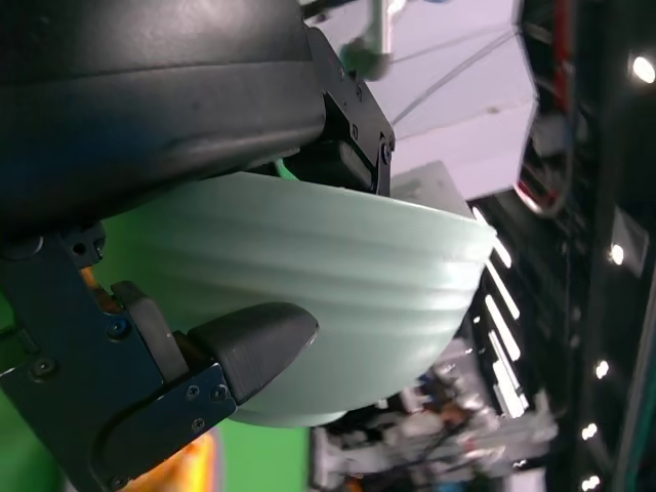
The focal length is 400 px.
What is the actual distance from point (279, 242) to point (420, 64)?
1867mm

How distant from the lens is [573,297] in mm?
4424

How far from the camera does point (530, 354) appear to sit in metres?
5.143

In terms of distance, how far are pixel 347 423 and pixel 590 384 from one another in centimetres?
293.2

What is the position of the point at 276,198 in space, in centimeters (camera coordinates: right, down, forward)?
(-1.3, -1.1, 9.0)

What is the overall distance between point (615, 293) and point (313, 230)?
4563mm

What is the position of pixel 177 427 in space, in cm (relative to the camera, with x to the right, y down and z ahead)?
(-2.8, 3.3, 7.2)

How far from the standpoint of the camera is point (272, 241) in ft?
0.306

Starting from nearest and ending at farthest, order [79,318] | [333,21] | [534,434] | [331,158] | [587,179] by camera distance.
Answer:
[79,318] < [331,158] < [333,21] < [534,434] < [587,179]

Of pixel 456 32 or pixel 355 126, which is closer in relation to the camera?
pixel 355 126

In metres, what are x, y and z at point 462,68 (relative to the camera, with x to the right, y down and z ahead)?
(0.562, -0.789, 1.755)

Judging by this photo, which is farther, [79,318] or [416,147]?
[416,147]

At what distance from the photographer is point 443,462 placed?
2.657 metres

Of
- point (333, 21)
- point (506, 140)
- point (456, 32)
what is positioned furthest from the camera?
point (506, 140)

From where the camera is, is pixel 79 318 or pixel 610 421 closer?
pixel 79 318

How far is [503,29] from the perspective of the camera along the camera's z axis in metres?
1.721

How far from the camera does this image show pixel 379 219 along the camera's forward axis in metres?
0.095

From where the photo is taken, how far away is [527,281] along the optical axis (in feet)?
17.113

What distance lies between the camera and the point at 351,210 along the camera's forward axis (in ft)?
0.304

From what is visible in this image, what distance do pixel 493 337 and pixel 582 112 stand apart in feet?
9.497

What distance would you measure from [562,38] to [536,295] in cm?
297.3

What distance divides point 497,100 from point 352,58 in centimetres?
83.7

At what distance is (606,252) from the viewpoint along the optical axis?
3773mm
